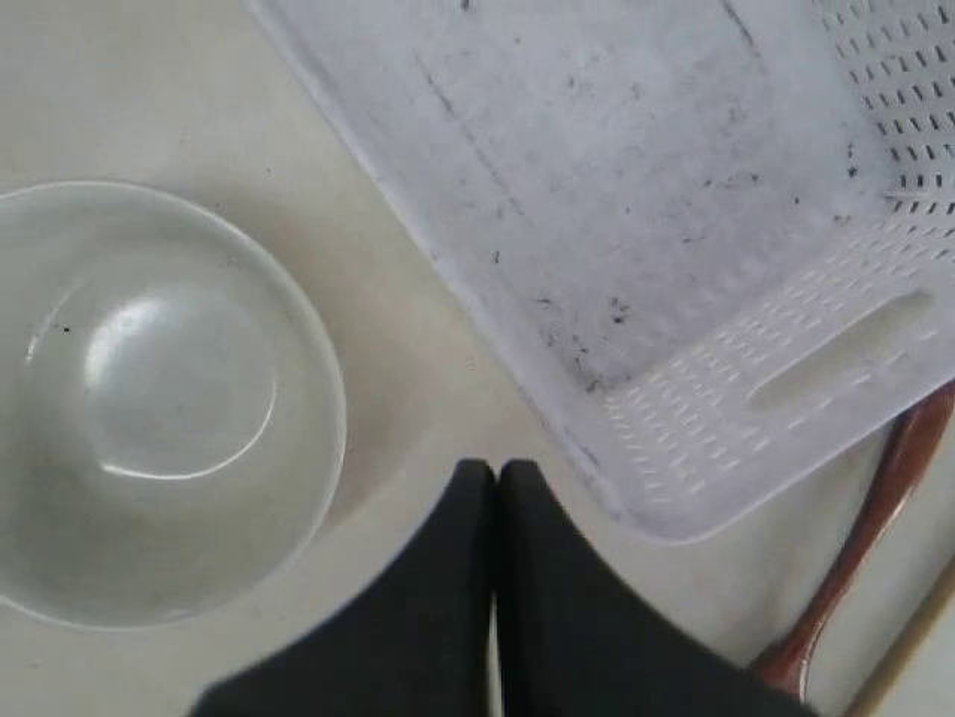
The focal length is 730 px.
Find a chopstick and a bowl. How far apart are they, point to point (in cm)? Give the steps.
Chopstick: at (902, 663), depth ~ 28.2 cm
Bowl: at (151, 402), depth ~ 25.6 cm
Offset across the image ~ 29.3 cm
Depth offset = 28.2 - 25.6 = 2.6 cm
Distance = sqrt(offset across the image**2 + depth offset**2) = sqrt(29.3**2 + 2.6**2) = 29.4 cm
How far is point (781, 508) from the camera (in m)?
0.271
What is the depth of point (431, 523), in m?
0.093
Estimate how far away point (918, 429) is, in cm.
25.9
